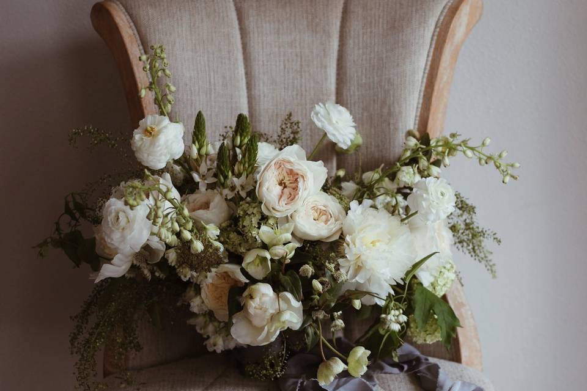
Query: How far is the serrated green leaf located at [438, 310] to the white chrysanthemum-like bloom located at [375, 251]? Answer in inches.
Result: About 5.3 inches.
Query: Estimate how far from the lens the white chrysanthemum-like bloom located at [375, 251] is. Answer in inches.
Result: About 41.9 inches.
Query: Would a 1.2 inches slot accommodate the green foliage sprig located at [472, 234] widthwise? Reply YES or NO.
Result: NO.
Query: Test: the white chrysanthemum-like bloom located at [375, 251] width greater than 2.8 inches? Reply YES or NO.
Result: YES.
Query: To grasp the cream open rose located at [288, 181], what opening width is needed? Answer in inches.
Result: About 3.4 inches.
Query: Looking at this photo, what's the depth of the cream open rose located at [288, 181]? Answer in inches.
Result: About 41.9 inches.
